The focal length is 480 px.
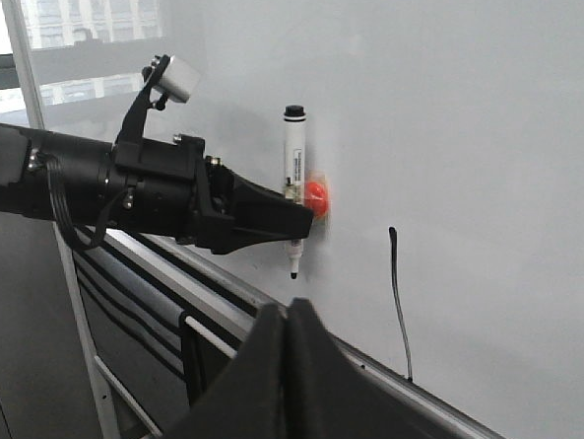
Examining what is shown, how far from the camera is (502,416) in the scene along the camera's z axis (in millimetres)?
300

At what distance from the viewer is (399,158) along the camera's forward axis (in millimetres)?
297

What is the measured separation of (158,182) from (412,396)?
230mm

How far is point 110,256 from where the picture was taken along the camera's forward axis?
0.753 m

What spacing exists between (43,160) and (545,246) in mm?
279

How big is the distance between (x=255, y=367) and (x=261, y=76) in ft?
1.041

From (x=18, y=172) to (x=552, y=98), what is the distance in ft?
0.928

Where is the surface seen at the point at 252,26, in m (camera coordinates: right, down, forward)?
(-0.030, -0.145, 0.359)

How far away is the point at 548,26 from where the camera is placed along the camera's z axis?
8.55 inches

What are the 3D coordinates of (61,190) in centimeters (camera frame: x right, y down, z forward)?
(-13.3, -1.7, 27.9)

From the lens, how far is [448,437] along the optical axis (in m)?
0.341

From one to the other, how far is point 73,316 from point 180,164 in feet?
2.757

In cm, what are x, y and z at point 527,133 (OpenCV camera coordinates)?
(11.5, -4.2, 23.7)

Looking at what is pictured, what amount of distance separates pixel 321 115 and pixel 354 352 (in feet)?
0.615

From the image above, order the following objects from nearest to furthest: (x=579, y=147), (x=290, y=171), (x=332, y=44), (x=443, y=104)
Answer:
(x=579, y=147) < (x=443, y=104) < (x=332, y=44) < (x=290, y=171)

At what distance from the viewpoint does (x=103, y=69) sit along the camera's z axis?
582mm

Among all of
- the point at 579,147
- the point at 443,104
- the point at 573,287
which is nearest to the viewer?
the point at 579,147

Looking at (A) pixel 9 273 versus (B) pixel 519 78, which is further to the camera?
(A) pixel 9 273

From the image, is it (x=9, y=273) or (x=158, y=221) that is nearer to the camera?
(x=158, y=221)

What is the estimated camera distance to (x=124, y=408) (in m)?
1.145

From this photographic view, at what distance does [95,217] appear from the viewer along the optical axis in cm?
30.0

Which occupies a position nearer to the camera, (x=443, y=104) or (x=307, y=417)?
(x=307, y=417)

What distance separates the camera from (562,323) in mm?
254
